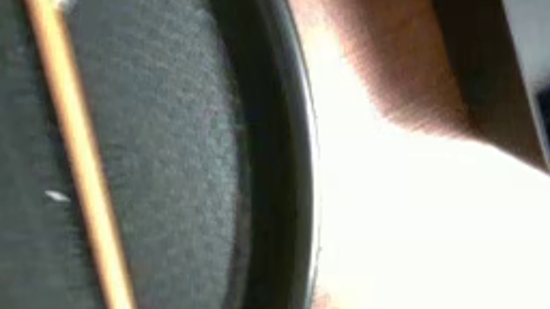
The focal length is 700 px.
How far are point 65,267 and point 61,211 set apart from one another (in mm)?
19

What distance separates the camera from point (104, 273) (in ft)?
0.73

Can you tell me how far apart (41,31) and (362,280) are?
0.480ft

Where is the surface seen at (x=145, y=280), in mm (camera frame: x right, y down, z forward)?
(-44, 42, 230)

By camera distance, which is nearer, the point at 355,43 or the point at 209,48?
the point at 209,48

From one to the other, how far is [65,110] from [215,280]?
79 millimetres

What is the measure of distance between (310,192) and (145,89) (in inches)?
2.51

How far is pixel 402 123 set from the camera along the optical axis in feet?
0.86

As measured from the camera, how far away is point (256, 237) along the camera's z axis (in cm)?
24.2

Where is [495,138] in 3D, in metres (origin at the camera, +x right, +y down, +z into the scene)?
(0.075, -0.005, 0.266)

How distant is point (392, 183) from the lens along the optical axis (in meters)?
0.27

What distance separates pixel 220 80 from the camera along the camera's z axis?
227 mm

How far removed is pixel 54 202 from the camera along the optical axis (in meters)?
0.21

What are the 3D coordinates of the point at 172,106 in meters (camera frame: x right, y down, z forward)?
(-0.033, -0.015, 0.222)

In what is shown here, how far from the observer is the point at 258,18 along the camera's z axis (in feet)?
0.73

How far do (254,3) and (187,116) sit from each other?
0.134ft

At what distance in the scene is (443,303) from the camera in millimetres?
284

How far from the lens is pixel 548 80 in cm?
28.3

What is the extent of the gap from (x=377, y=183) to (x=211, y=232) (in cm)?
6.5
